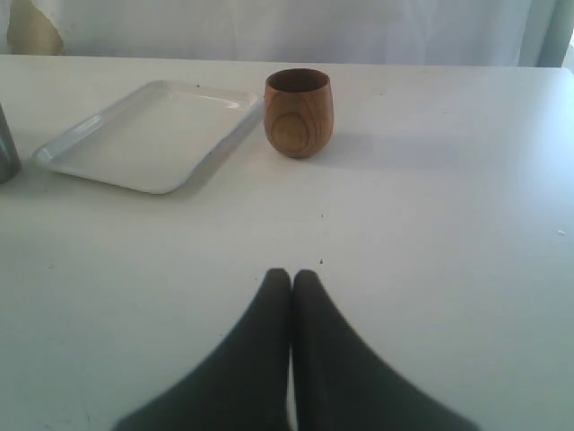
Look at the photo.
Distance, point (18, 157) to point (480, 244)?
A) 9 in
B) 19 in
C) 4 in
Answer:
B) 19 in
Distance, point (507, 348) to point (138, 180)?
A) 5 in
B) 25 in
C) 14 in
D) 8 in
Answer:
C) 14 in
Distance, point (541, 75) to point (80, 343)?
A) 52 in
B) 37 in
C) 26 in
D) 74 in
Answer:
C) 26 in
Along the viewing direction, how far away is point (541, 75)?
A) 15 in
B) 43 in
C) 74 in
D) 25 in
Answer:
D) 25 in
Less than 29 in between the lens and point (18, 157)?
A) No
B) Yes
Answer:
B) Yes
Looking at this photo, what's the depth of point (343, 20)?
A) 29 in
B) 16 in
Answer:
A) 29 in
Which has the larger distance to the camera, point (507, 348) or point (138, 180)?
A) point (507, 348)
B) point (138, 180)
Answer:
B) point (138, 180)
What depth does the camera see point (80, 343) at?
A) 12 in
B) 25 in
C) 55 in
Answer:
A) 12 in
